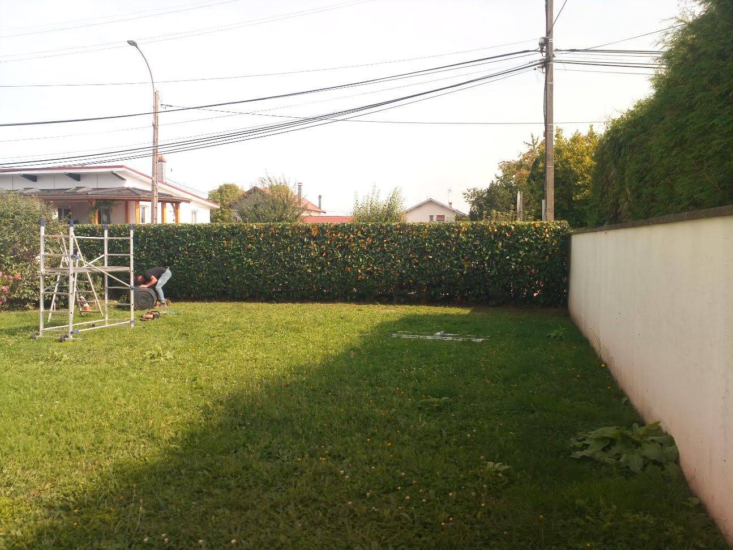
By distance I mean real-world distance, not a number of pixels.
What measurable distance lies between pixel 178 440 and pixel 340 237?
1082cm

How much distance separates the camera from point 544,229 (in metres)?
14.1

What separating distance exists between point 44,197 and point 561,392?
3004cm

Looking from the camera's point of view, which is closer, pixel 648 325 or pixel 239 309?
pixel 648 325

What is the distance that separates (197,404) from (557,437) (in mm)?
3404

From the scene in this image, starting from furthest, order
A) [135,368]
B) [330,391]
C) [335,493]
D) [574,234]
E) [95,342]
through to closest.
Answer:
[574,234], [95,342], [135,368], [330,391], [335,493]

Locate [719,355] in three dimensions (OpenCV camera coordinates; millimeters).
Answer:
(1873, 426, 3182)

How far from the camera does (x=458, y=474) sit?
164 inches

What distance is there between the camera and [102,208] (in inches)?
1222

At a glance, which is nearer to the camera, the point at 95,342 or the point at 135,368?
the point at 135,368

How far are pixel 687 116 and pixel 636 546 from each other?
684cm

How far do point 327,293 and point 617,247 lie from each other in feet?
32.4

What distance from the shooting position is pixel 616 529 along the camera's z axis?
3.31 metres

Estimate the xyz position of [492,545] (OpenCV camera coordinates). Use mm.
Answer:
(683, 1470, 3260)

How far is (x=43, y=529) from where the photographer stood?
139 inches

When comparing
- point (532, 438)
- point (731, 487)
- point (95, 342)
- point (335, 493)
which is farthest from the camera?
point (95, 342)

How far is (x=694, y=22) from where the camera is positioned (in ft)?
26.1

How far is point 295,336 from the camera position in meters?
9.89

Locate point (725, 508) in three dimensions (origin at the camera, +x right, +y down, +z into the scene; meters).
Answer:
(1.84, 1.20, 3.07)

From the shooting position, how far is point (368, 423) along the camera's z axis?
17.4 ft

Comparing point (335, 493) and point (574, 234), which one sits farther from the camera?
point (574, 234)

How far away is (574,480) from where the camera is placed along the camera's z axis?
3977 mm

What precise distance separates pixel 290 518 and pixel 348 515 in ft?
1.15
